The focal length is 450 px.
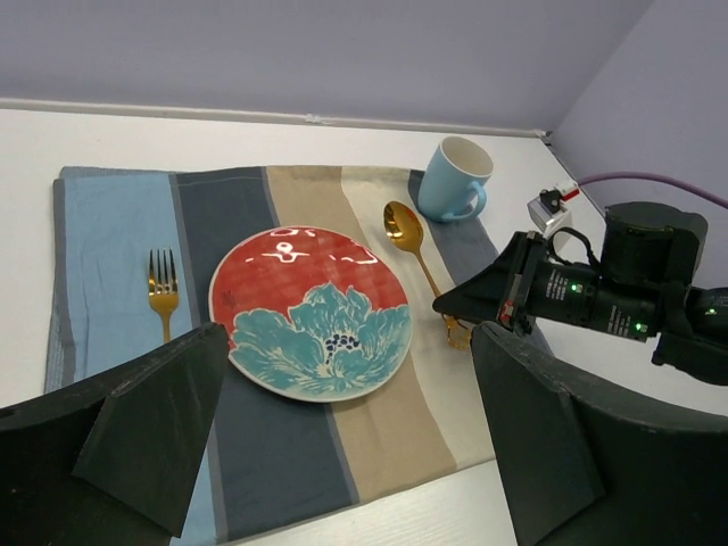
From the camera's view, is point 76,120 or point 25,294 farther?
point 76,120

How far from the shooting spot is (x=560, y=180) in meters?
0.833

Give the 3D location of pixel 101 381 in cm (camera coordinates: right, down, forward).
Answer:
(-5.6, 2.2, 9.4)

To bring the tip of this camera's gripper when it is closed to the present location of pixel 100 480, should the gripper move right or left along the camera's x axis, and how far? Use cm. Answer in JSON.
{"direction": "left", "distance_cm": 4.3}

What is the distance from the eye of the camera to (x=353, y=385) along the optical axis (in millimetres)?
427

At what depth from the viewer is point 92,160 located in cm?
50.8

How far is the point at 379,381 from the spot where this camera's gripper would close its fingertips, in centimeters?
29.5

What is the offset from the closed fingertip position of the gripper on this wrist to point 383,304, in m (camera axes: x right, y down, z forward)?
(0.025, 0.012, 0.357)

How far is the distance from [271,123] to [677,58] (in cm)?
67.4

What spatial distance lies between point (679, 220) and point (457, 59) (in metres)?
0.500

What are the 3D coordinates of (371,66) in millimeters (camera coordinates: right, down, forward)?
(6, -327, 681)

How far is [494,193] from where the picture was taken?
73.4cm

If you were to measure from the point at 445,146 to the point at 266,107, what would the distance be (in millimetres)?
283

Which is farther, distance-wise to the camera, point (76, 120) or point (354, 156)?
point (354, 156)

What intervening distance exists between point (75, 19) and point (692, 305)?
0.687 metres

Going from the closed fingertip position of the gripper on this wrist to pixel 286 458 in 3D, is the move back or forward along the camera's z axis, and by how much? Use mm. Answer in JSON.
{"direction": "forward", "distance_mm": 232}

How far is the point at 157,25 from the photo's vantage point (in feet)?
1.735

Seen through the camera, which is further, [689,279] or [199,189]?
[199,189]

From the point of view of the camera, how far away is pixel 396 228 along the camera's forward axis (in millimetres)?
551

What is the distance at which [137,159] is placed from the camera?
53.1 centimetres

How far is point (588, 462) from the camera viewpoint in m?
0.074

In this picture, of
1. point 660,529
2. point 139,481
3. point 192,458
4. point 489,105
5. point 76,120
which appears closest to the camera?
point 660,529

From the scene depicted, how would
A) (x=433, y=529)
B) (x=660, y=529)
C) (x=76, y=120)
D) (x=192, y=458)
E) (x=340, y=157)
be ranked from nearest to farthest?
(x=660, y=529) < (x=192, y=458) < (x=433, y=529) < (x=76, y=120) < (x=340, y=157)

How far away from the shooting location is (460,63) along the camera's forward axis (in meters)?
0.731

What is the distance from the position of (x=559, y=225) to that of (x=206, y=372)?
0.415 meters

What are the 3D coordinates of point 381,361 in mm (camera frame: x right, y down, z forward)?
(15, 84, 456)

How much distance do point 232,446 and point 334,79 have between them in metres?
0.543
